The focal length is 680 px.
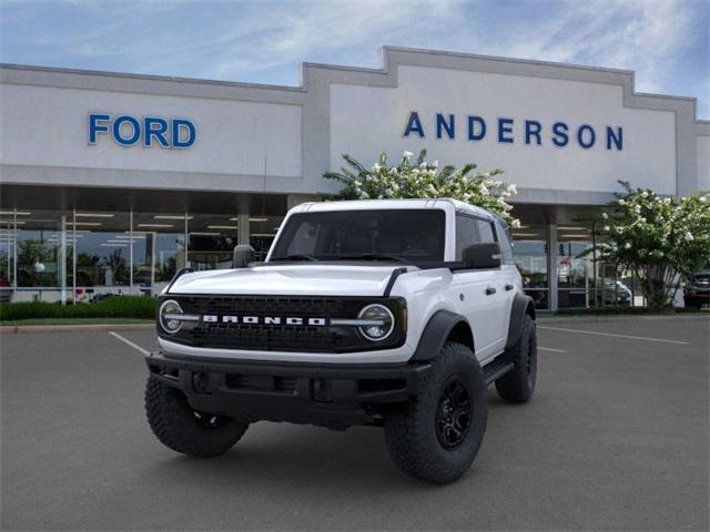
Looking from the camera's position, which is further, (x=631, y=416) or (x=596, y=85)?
(x=596, y=85)

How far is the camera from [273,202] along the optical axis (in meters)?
20.4

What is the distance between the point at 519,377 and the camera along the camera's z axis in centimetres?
686

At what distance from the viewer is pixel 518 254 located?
26.9 metres

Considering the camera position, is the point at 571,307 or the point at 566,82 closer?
the point at 566,82

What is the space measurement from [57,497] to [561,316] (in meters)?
18.5

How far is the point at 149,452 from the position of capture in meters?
5.24

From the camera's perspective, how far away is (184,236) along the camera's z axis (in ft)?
76.4

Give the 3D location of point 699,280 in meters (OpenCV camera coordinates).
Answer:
(13.15, 0.57, 26.14)

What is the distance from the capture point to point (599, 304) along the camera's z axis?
89.6 ft

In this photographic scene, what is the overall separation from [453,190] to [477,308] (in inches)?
521

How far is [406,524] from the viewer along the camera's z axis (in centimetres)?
375

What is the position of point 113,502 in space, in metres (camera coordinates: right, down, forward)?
(-1.45, 1.43, 4.13)

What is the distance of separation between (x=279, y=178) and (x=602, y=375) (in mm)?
11692

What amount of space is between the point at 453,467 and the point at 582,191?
19092 millimetres

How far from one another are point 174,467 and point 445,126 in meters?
16.9

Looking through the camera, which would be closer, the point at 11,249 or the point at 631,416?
the point at 631,416

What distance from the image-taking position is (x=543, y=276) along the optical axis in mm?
26438

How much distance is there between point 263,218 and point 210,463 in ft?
62.4

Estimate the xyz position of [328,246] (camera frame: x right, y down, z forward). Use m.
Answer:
(-0.22, -0.16, 5.68)

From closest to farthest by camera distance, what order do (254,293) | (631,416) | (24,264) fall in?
(254,293) < (631,416) < (24,264)

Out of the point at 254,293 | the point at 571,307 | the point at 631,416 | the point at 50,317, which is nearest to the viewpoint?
the point at 254,293

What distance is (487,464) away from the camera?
487cm
